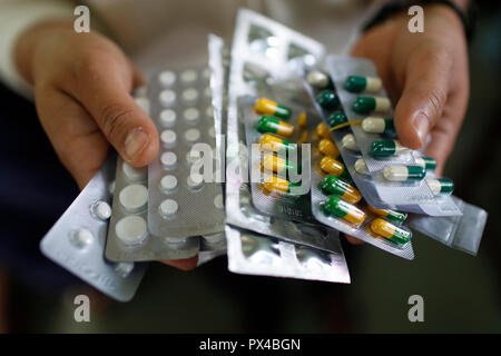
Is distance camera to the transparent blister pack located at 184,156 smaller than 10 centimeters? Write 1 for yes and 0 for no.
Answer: 0
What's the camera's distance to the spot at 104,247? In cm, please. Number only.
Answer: 23.2
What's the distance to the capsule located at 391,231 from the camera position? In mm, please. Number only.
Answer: 235
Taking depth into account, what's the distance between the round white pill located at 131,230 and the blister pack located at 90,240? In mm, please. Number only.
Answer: 18
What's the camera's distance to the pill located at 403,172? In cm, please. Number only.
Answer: 23.8
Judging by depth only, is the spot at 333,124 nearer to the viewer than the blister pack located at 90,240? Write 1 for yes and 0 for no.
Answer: 0
